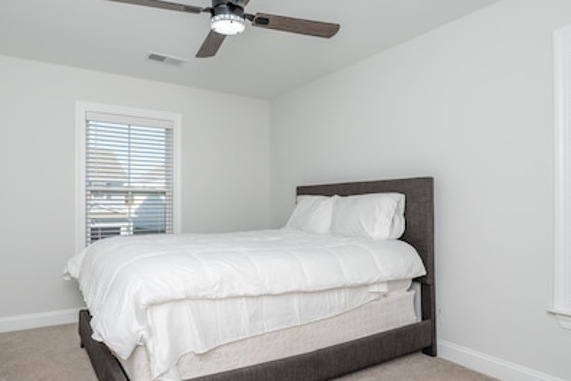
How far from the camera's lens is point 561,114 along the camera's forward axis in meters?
2.37

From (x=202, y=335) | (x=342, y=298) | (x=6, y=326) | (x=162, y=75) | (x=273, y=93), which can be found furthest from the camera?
(x=273, y=93)

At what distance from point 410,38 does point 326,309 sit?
230 cm

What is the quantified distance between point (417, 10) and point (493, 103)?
0.84 m

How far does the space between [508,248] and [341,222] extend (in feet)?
3.99

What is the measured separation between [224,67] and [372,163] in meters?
1.74

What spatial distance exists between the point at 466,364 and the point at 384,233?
1.06 m

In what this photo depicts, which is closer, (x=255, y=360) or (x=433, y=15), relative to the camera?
(x=255, y=360)

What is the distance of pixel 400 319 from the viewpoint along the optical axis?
110 inches

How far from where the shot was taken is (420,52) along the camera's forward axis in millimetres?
3221

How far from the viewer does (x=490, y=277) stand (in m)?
2.70

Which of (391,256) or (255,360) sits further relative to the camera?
(391,256)

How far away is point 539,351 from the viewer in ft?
7.95

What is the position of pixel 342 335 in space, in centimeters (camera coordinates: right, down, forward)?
(36, 93, 248)

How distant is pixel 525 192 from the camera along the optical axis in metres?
2.53

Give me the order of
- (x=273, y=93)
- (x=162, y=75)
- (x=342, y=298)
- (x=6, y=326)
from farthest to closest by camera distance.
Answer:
1. (x=273, y=93)
2. (x=162, y=75)
3. (x=6, y=326)
4. (x=342, y=298)

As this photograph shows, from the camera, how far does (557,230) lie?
2.37 m

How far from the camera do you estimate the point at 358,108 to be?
12.4 feet

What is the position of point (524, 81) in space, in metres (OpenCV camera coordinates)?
(1.51, -0.69, 2.55)

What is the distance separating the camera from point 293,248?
254 cm

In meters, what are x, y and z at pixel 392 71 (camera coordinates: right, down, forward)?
(0.92, -1.03, 3.45)

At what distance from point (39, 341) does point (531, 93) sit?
13.5ft

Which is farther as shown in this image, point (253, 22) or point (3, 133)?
point (3, 133)
